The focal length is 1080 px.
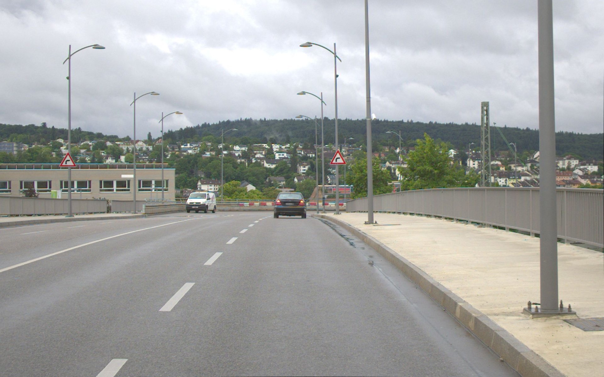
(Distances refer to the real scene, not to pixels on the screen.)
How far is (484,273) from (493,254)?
3.13 meters

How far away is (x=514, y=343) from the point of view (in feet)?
29.8

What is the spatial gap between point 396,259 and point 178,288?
5.82 meters

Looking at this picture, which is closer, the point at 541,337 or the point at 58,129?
the point at 541,337

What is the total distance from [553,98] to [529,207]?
41.6 feet

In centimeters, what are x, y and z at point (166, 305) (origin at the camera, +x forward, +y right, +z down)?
(1240, -153, 138)

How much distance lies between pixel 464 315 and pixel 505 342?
1752mm

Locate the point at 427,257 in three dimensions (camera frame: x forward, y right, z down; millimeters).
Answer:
(17554, 2085, 1179)

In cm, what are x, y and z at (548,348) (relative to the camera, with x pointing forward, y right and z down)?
(880, 202, 133)

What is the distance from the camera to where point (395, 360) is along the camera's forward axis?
920 centimetres

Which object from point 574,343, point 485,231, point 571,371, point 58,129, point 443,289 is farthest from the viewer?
point 58,129

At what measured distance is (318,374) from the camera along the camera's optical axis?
8493 mm

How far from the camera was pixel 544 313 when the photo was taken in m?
10.7

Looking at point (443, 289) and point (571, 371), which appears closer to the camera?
point (571, 371)

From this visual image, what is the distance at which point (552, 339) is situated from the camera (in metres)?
9.24

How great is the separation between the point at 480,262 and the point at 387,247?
479 centimetres

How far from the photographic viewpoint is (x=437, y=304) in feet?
42.7

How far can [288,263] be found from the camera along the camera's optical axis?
18094 mm

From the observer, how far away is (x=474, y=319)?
34.6 ft

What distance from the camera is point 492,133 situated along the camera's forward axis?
71057 millimetres

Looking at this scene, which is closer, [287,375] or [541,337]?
[287,375]

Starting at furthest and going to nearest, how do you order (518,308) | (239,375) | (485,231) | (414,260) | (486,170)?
(486,170) > (485,231) > (414,260) > (518,308) > (239,375)

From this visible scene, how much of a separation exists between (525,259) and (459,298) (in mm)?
4851
